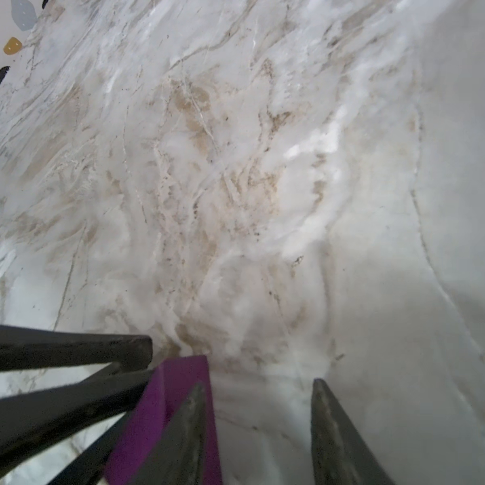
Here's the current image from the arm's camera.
Estimate the distance from the fingertips to the purple block. Use inches. Tell me briefly.
1.3in, roughly.
